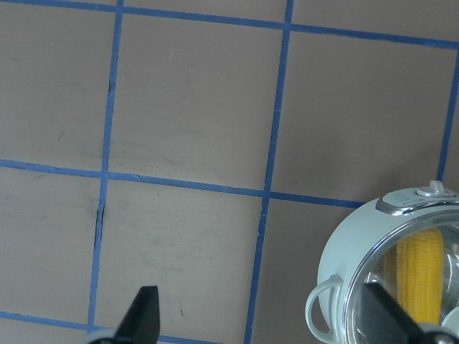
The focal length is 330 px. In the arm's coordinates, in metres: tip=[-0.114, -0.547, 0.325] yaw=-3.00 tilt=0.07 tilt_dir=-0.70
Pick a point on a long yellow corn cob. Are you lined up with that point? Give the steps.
Long yellow corn cob: pixel (419, 251)
Going straight down, the gripper lands at: (250, 200)
Gap right in the image ≈ 0.196 m
Gap up in the image ≈ -0.048 m
Image right, in the arm's axes = (cos(yaw), sin(yaw)) = (cos(-3.00), sin(-3.00)) = (-0.990, -0.141)
Image up, in the arm's axes = (-sin(yaw), cos(yaw)) = (0.141, -0.990)
Move = gap right × image right + gap up × image up = 0.196 × (-0.990, -0.141) + (-0.048) × (0.141, -0.990) = (-0.201, 0.020) m
Target = tip + move = (-0.114, -0.547) + (-0.201, 0.020) = (-0.315, -0.527) m
Length of the move = √((-0.201)² + 0.020²) = 0.202 m
Lined up (within 0.02 m)? 0.202 ≥ 0.02, so no
